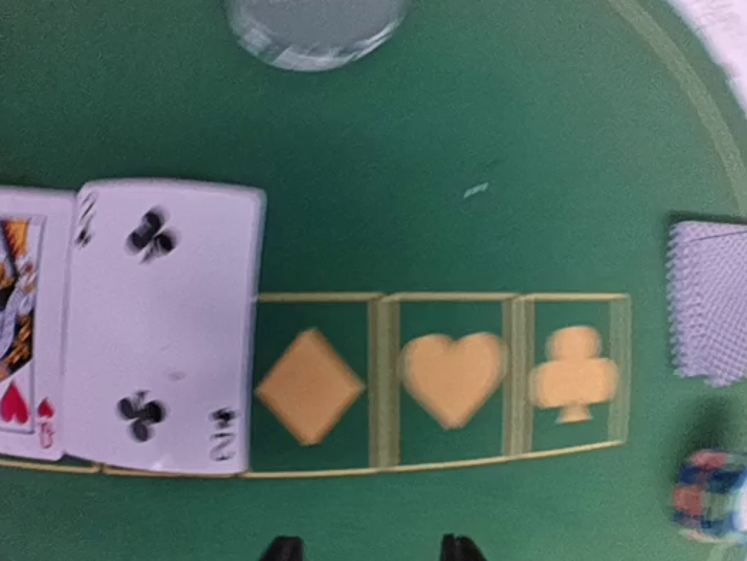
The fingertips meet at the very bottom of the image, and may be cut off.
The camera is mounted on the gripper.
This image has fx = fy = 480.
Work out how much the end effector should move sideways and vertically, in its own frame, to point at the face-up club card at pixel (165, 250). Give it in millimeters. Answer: left by 61 mm; up by 47 mm
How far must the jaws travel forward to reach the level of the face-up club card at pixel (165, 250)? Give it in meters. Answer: about 0.064 m
